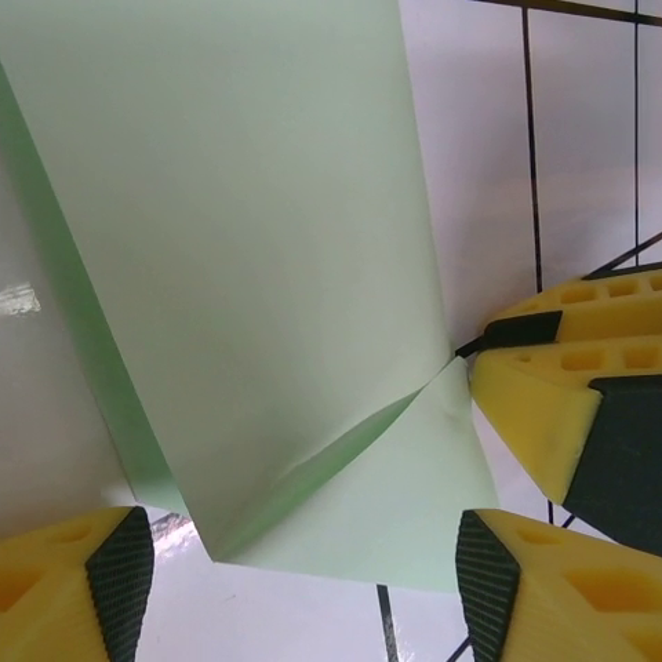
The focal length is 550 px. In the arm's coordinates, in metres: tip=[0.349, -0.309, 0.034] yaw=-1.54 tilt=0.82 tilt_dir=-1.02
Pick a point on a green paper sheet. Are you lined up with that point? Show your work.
Green paper sheet: pixel (224, 148)
Going straight down, the gripper lands at: (224, 494)
Error right in the picture ≈ 0.000 m
Error up in the picture ≈ 0.068 m
Picture right, in the arm's axes = (cos(yaw), sin(yaw)) = (cos(-1.54), sin(-1.54)) = (0.031, -1.000)
Picture up, in the arm's axes = (-sin(yaw), cos(yaw)) = (1.000, 0.031)
Move = error right × picture right + error up × picture up = 0.000 × (0.031, -1.000) + 0.068 × (1.000, 0.031) = (0.068, 0.002) m
Target = tip + move = (0.349, -0.309) + (0.068, 0.002) = (0.417, -0.307) m
Distance to move = √(0.068² + 0.002²) = 0.068 m
Lined up (within 0.02 m)? 0.068 ≥ 0.02, so no
